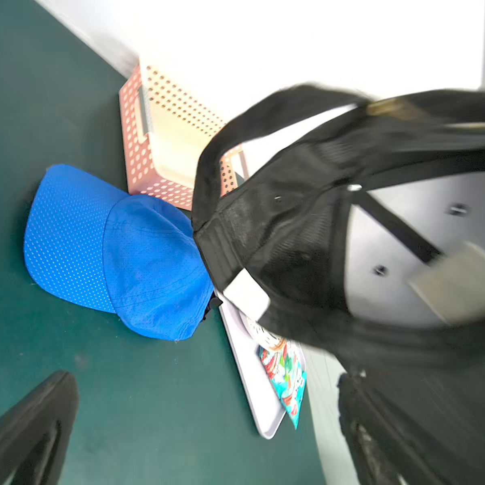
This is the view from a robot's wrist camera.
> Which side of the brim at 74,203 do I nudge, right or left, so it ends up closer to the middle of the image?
left
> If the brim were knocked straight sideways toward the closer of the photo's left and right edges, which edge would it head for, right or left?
left
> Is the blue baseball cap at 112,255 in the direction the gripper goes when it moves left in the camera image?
yes
